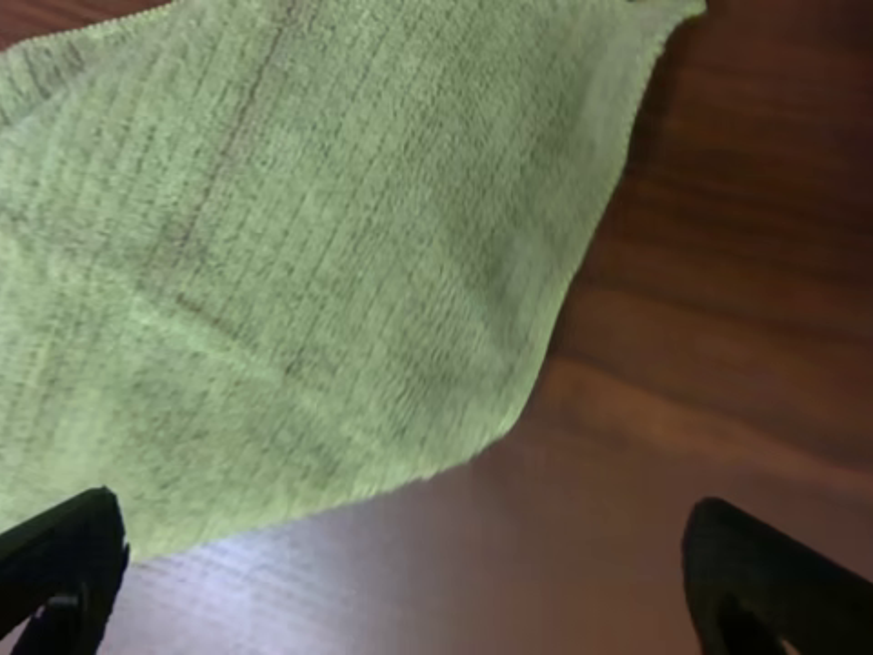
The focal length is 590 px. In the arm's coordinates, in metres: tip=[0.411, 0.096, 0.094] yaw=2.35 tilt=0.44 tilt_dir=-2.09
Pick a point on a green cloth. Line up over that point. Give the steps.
Green cloth: pixel (204, 308)
Spot straight below the gripper: (439, 428)
Error right in the picture ≈ -0.082 m
Error up in the picture ≈ 0.040 m
Picture right, in the arm's axes = (cos(yaw), sin(yaw)) = (cos(2.35), sin(2.35)) = (-0.703, 0.711)
Picture up, in the arm's axes = (-sin(yaw), cos(yaw)) = (-0.711, -0.703)
Move = error right · picture right + error up · picture up = -0.082 · (-0.703, 0.711) + 0.040 · (-0.711, -0.703) = (0.029, -0.086) m
Target = tip + move = (0.411, 0.096) + (0.029, -0.086) = (0.440, 0.010) m
Length of the move = √(0.029² + (-0.086)²) = 0.091 m
Lined up already (within 0.02 m)? 0.091 ≥ 0.02, so no
